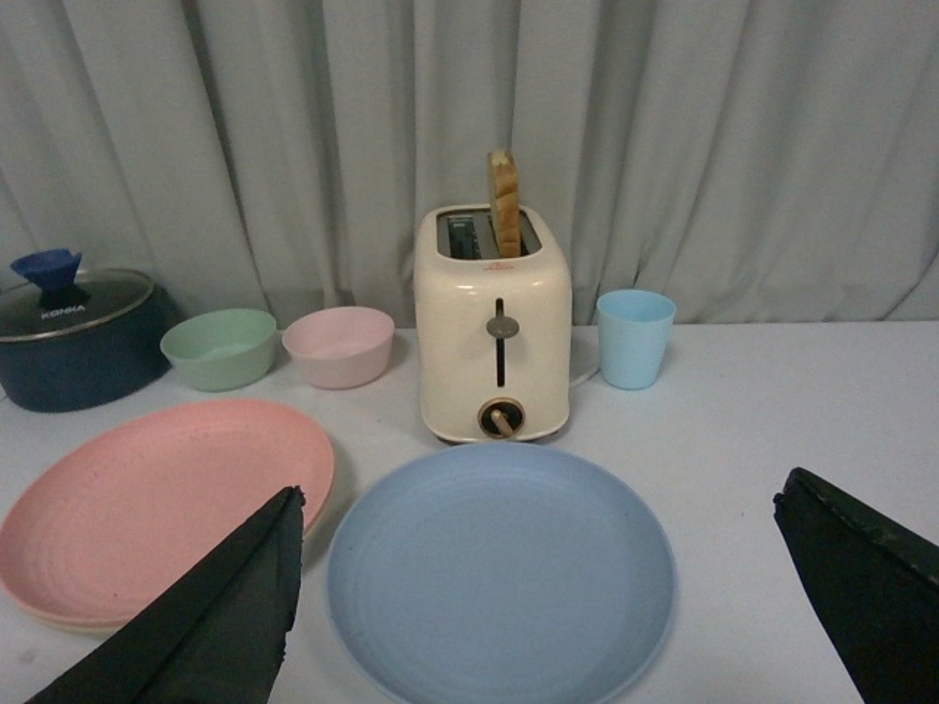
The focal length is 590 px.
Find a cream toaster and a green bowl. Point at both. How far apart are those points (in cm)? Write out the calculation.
Cream toaster: pixel (493, 314), depth ≈ 44.7 cm
Green bowl: pixel (232, 358), depth ≈ 59.0 cm
Gap across the image ≈ 26.1 cm
Depth gap = 59.0 - 44.7 = 14.3 cm
Distance = √(gap across the image² + depth gap²) = √(26.1² + 14.3²) = 29.8 cm
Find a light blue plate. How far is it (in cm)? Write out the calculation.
Position in the image: (501, 572)
Edge pixels: (327, 573), (674, 573)
Span in the image = 674 - 327 = 347 px
Real span ≈ 22.3 cm
Distance = focal length · real span / span in the image = 590 · 22.3 / 347 = 37.9 cm
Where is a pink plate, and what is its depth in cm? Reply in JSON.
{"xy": [119, 519], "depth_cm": 45.1}
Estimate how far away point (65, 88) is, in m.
0.557
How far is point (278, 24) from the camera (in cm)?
52.1
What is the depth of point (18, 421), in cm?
57.8
